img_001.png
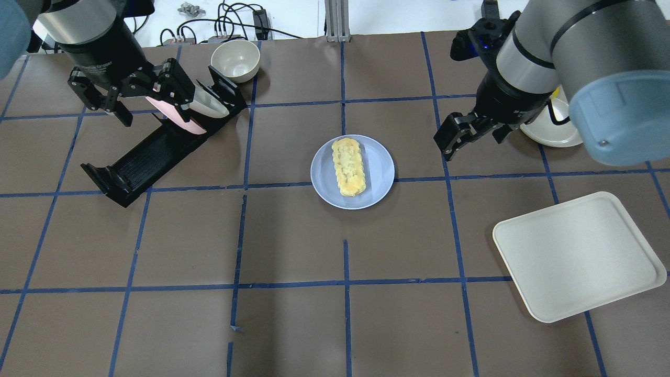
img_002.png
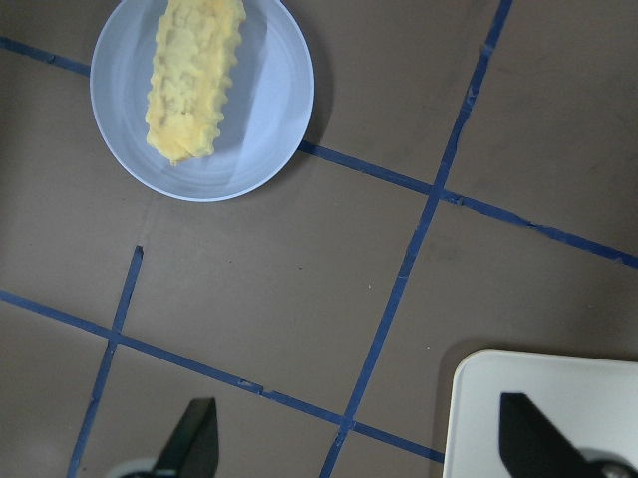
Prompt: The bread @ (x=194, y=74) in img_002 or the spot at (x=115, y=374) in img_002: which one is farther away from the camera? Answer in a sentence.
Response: The farther one is the spot at (x=115, y=374) in img_002.

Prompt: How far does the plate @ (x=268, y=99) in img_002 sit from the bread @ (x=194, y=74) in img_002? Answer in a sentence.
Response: I'd say 0.070 m.

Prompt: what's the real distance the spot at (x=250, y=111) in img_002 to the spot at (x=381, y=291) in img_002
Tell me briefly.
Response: About 0.206 m apart.

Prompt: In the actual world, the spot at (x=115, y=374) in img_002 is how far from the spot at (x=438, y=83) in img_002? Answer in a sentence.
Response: My estimate is 0.418 m.

